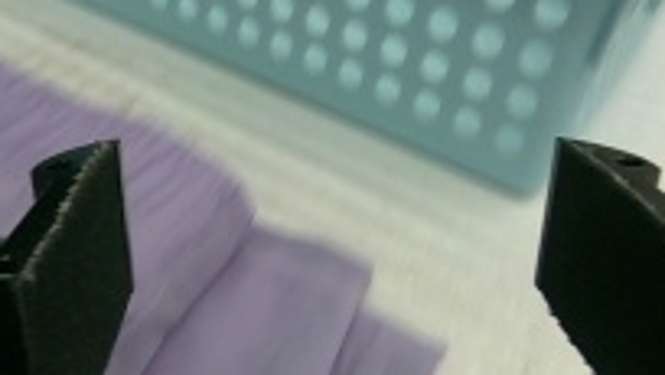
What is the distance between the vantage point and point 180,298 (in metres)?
0.19

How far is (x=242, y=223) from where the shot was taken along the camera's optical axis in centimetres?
20.9

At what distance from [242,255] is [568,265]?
120 mm

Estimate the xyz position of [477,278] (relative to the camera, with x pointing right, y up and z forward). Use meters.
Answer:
(0.043, -0.028, 0.217)

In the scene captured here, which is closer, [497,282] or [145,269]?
[145,269]

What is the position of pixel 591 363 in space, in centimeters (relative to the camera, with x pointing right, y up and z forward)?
(3.7, -2.5, 10.3)

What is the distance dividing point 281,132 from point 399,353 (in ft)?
0.33

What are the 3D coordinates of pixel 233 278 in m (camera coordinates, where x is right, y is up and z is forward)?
(-0.029, -0.027, 0.205)

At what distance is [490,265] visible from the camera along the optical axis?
8.71 inches

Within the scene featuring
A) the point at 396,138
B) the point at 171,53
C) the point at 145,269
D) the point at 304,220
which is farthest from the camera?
the point at 171,53

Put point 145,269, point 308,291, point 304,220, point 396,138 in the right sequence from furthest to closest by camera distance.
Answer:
point 396,138
point 304,220
point 308,291
point 145,269

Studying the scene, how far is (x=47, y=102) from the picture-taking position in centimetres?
20.8

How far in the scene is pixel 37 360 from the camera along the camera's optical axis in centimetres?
7.4

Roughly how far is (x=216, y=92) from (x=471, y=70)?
0.329ft

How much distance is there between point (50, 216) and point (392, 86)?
0.18 meters

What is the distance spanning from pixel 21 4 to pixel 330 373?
0.753ft

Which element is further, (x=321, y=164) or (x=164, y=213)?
(x=321, y=164)

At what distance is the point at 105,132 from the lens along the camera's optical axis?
0.20 metres

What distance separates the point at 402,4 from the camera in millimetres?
227

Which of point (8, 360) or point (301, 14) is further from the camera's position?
point (301, 14)

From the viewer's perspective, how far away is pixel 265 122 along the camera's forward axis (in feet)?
0.87

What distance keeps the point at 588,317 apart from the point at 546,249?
0.063ft

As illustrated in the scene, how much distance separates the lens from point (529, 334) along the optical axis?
20.4 centimetres
